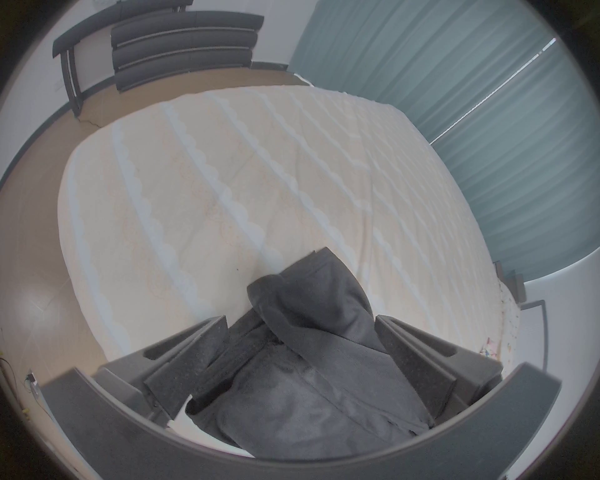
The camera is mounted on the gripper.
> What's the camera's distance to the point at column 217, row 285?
Around 12.5 cm.
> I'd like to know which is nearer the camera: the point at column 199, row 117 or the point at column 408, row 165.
The point at column 199, row 117.
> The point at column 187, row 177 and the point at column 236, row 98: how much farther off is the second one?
Around 6.3 cm.
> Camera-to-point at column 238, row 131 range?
Around 18.8 cm.
